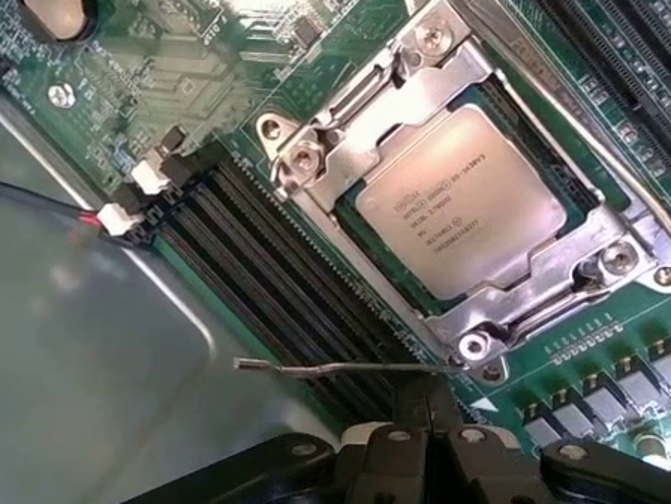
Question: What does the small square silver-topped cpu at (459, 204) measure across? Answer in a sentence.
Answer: A grasp on the small square silver-topped cpu at (459, 204) requires a jaw opening of about 4.3 centimetres.

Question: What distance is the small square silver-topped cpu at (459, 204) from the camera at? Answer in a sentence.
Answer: The small square silver-topped cpu at (459, 204) has a depth from the camera of 15.0 centimetres.

